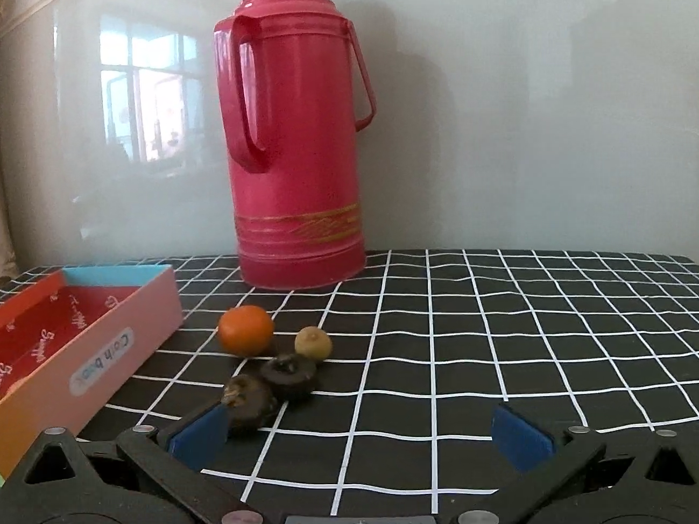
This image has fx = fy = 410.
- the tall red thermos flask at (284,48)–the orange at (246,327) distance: 261 mm
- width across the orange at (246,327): 43 mm
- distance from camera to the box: 221 mm
